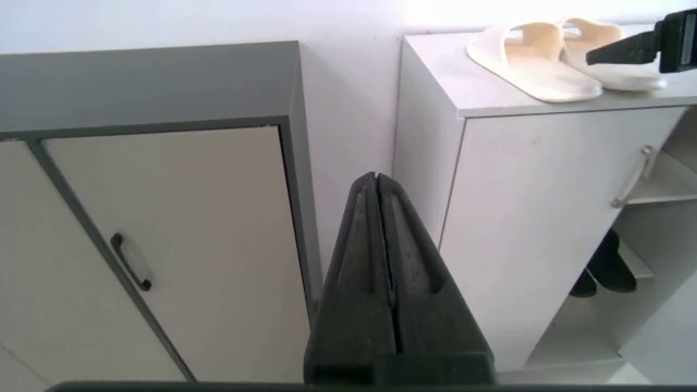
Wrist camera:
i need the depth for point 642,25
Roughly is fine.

Relative to the camera, point 642,25 sits at a depth of 0.50 metres.

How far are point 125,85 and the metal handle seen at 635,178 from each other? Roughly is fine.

Point 125,85 and the metal handle seen at 635,178 sit about 0.55 metres from each other.

